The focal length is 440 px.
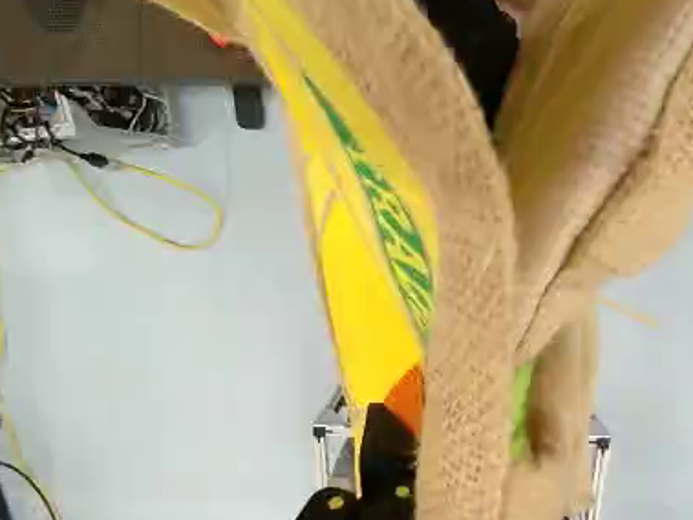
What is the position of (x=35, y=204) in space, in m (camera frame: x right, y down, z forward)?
(-0.945, -0.161, 1.581)

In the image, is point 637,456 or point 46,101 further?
point 637,456

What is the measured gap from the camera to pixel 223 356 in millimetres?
1512

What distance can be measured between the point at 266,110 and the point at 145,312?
0.758 meters

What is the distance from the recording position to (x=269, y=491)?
1.561 metres

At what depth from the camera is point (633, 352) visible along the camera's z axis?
3.850ft

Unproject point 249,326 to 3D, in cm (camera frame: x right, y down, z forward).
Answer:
(-30.2, 21.8, 147.3)

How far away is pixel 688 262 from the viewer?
1.102 m

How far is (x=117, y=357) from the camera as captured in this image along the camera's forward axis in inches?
63.29

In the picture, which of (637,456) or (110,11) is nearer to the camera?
(110,11)

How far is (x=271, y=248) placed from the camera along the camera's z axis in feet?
4.632

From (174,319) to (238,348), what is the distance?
22.4cm

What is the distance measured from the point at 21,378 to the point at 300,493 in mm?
1056

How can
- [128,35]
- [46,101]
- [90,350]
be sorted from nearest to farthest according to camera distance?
[128,35], [46,101], [90,350]

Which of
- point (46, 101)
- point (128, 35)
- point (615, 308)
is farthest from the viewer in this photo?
point (615, 308)

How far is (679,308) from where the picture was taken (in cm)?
112.2

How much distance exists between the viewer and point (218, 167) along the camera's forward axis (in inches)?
55.25

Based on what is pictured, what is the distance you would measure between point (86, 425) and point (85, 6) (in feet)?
4.853

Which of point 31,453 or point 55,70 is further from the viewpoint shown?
point 31,453

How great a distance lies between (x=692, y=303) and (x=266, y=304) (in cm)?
129.1

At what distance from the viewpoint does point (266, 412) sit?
4.953 ft

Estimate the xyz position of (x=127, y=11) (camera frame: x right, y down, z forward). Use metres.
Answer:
(-0.279, -0.320, 0.674)

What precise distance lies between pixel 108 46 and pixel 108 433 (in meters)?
1.433
